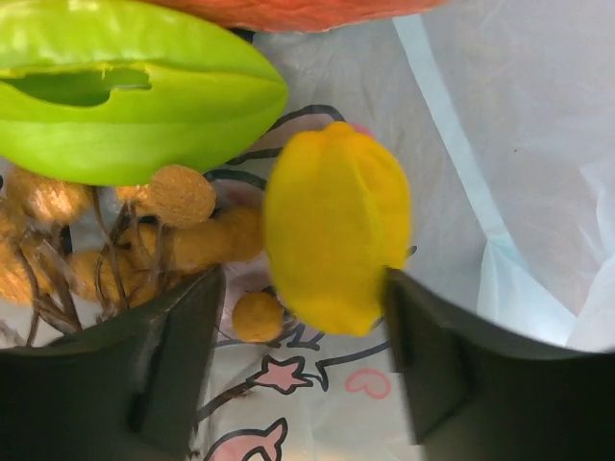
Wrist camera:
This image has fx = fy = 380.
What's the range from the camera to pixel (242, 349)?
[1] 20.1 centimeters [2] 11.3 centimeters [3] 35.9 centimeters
1
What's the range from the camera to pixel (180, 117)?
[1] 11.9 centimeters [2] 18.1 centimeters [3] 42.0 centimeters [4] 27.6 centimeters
1
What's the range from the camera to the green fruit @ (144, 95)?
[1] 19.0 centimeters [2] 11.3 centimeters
2
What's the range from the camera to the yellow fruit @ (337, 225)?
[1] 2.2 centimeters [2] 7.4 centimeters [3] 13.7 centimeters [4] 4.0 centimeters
3
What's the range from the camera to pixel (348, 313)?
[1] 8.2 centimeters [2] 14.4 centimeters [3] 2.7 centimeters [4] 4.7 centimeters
2
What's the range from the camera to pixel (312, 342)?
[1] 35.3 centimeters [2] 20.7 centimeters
2
